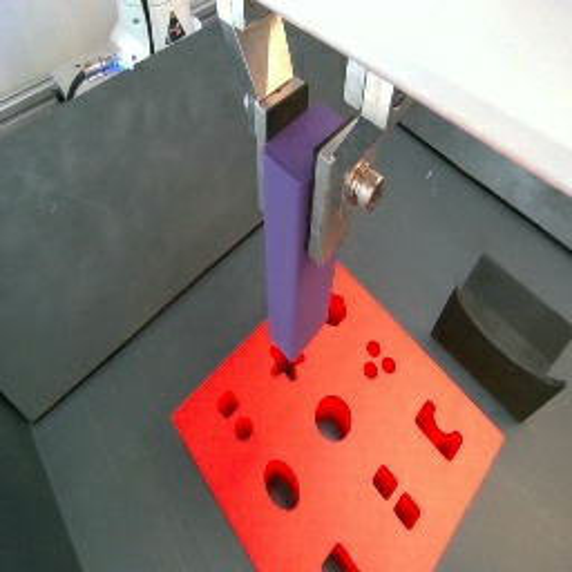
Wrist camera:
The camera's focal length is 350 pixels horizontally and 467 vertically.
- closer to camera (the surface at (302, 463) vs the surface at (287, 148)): The surface at (287, 148)
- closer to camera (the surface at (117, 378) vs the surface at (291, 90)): The surface at (291, 90)
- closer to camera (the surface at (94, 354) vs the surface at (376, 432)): The surface at (376, 432)
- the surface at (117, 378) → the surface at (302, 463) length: 24 centimeters
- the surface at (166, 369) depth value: 42 centimeters
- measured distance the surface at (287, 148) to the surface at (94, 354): 37 centimeters
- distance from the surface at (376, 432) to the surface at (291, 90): 27 centimeters
